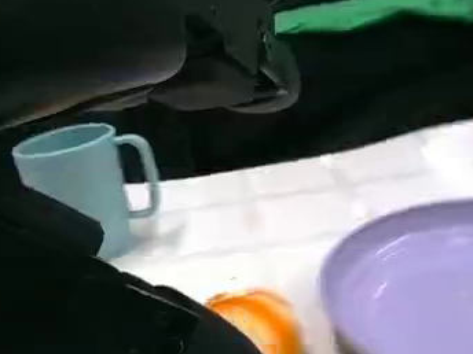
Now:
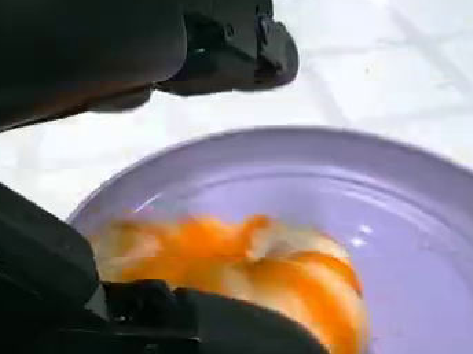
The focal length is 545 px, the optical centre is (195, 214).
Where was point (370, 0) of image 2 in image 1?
out of view
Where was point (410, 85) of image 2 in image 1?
out of view
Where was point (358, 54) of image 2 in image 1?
out of view
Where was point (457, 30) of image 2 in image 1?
out of view
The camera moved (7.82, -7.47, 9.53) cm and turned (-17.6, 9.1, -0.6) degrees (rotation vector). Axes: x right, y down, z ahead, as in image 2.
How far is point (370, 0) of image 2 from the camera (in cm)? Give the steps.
Match in image 1: out of view, so can't triangulate
Depth: about 45.1 cm
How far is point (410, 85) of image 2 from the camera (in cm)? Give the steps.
Match in image 1: out of view, so can't triangulate
Depth: about 34.4 cm
